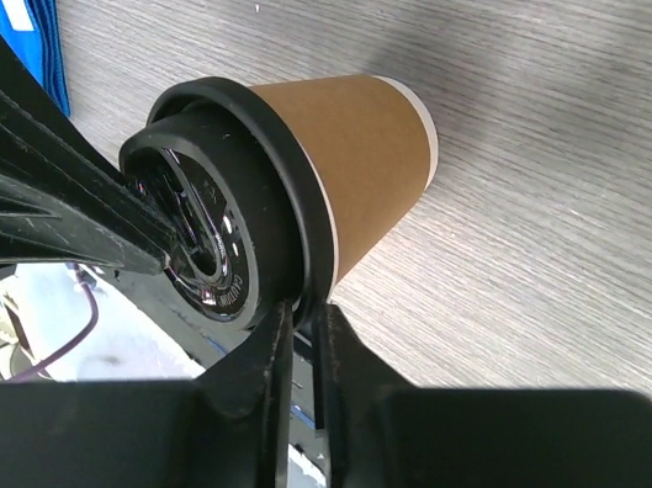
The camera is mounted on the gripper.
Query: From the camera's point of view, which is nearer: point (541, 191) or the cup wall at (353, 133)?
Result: cup wall at (353, 133)
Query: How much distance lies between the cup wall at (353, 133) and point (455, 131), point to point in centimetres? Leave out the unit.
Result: 6.3
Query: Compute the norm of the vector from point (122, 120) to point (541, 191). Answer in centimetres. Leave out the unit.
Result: 30.3
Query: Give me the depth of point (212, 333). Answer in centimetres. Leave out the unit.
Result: 40.8
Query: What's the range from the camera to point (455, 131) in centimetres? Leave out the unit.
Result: 19.9
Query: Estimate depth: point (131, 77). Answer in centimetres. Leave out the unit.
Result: 33.0
